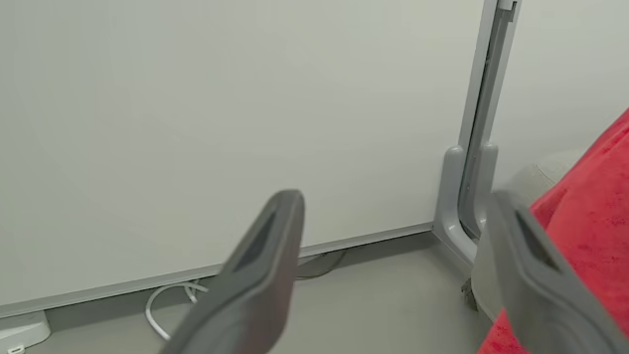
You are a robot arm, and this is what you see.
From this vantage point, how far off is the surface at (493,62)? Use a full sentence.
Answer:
Measured from the camera, the surface at (493,62) is 80.1 cm away.
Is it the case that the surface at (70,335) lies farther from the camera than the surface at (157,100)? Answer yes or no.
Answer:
Yes
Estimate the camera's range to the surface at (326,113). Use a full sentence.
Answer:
The range from the camera to the surface at (326,113) is 74.7 cm.
